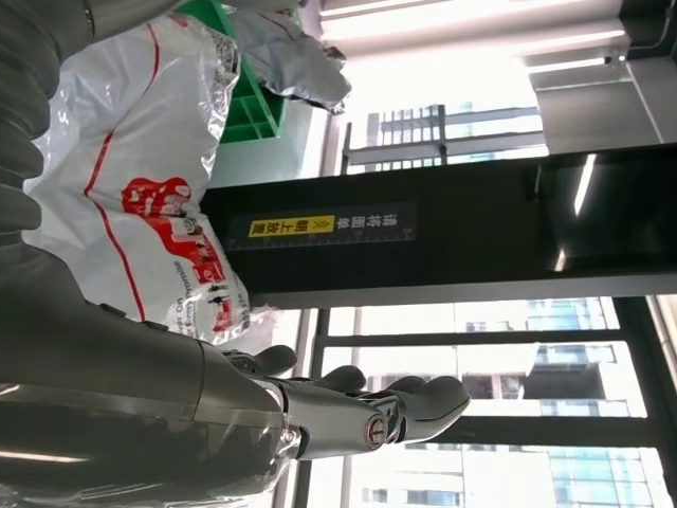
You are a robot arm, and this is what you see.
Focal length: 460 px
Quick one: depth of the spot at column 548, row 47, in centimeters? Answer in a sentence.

The spot at column 548, row 47 has a depth from the camera of 388.9 centimeters.

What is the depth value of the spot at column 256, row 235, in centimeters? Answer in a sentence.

Along the camera's viewing axis, the spot at column 256, row 235 is 49.0 centimeters out.

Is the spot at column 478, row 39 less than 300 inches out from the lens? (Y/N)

Y

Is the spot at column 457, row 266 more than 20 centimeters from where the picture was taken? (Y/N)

Y

